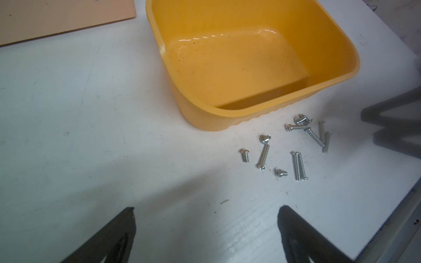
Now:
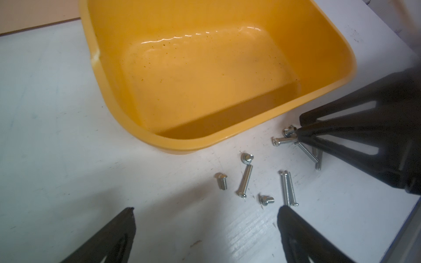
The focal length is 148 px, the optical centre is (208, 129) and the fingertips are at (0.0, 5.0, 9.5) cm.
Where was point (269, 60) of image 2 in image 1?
[283, 59]
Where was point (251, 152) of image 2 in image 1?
[268, 134]
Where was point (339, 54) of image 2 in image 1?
[345, 53]
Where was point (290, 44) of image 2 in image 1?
[301, 45]
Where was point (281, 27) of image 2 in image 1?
[294, 30]
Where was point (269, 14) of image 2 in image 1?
[284, 19]
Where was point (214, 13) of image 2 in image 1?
[237, 17]
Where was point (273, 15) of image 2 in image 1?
[287, 19]
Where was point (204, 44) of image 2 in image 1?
[227, 43]
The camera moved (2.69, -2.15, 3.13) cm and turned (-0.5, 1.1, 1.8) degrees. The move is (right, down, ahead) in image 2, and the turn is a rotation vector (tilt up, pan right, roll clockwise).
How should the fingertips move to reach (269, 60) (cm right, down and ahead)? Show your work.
In image 1: (283, 59)
Lens distortion: small
Corrected for the turn = (283, 59) rotated by (0.5, -1.1, -1.8) degrees = (278, 56)
Shift in x = 278 - 269 = 9 px, too small to triangulate
Depth by eye: about 22.1 cm
Right of the camera: about 9.2 cm
Down from the camera: about -9.7 cm
Offset = (right, down, depth) - fingertips = (9.2, -9.7, 22.1) - (0.0, 5.0, 9.5) = (9.2, -14.7, 12.6) cm
Would closing now pinch that exact spot? no
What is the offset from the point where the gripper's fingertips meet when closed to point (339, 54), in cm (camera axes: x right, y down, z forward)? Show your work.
In image 1: (345, 53)
Lens distortion: small
Corrected for the turn = (345, 53) rotated by (0.5, -1.1, -1.8) degrees = (338, 49)
Shift in y = 49 - 54 = -5 px, too small to triangulate
Depth by eye: about 16.8 cm
Right of the camera: about 15.0 cm
Down from the camera: about -8.0 cm
Offset = (right, down, depth) - fingertips = (15.0, -8.0, 16.8) - (0.0, 5.0, 9.5) = (15.0, -13.0, 7.3) cm
Would closing now pinch that exact spot? no
